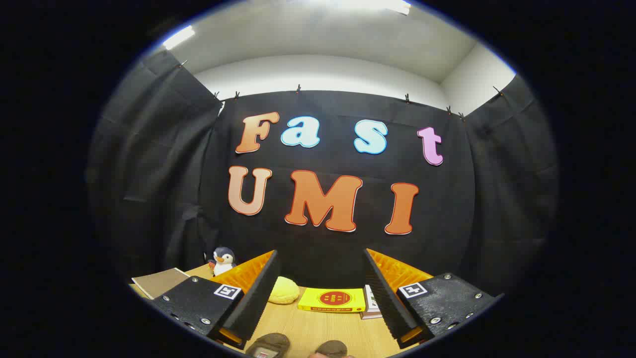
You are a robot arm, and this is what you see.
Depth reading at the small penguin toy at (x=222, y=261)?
0.546 meters
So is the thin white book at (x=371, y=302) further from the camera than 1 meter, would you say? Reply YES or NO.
NO
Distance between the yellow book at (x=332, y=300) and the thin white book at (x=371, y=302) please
0.158 meters
